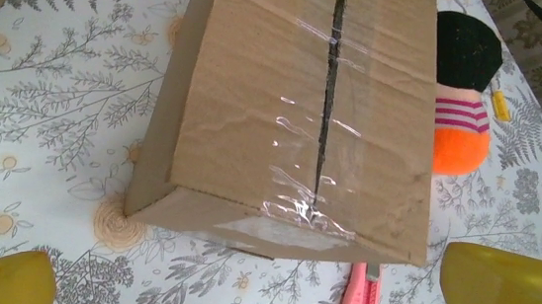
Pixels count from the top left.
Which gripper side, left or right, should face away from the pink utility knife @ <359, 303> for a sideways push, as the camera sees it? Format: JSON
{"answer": "left"}
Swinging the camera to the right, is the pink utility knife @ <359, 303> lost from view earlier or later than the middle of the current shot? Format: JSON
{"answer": "later"}
